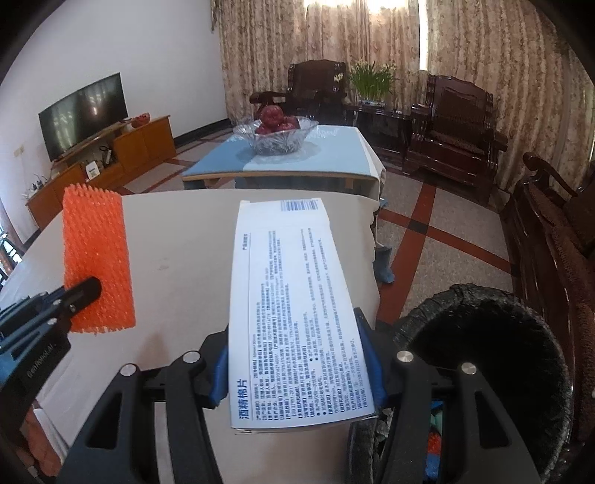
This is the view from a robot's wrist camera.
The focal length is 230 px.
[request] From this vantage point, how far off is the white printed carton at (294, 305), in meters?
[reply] 0.095
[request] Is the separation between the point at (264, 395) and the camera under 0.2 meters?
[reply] yes
